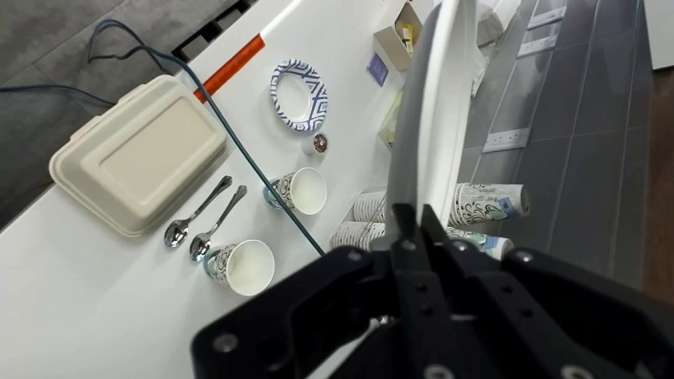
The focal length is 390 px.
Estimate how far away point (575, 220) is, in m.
0.747
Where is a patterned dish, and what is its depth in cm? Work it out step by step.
Pixel: (296, 67)
Edge pixels: (287, 60), (310, 130)
Span in pixels = √((310 - 287)² + (130 - 60)²) = 74 px
Actual span ≈ 15.1 cm
Distance from the camera = focal length · actual span / span in pixels = 390 · 15.1 / 74 = 79.6 cm
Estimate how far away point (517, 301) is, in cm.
9.3
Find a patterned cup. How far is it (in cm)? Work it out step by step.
Pixel: (237, 262)
Edge pixels: (210, 276), (274, 262)
Span in pixels = √((274 - 210)² + (276 - 262)²) = 66 px
Actual span ≈ 11.0 cm
Distance from the camera = focal length · actual span / span in pixels = 390 · 11.0 / 66 = 65.0 cm
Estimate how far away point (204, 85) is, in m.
0.692
